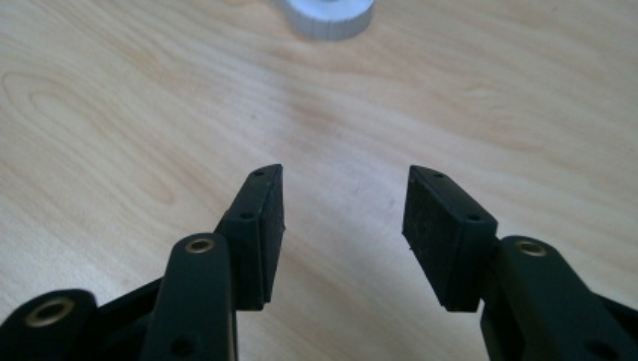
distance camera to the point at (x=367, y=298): 6 in.
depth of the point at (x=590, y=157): 7 in.
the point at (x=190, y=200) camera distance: 6 in.
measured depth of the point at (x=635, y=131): 8 in.
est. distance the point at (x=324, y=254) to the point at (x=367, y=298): 1 in.
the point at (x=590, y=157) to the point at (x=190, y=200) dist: 9 in.
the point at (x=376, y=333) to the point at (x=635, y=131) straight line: 8 in.
